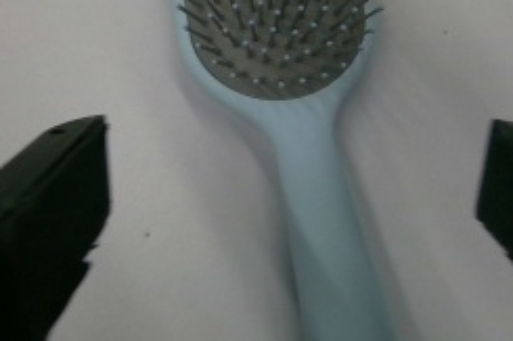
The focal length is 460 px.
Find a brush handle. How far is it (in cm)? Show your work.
Pixel: (346, 323)
Opposite edges: (291, 248), (361, 229)
Apparent span = √((361 - 291)² + (248 - 229)²) = 73 px
Real span ≈ 2.5 cm
Depth = focal length × real span / apparent span = 460 × 2.5 / 73 = 15.8 cm
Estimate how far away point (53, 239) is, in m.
0.07
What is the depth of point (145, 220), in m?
0.16
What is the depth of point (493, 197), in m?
0.09
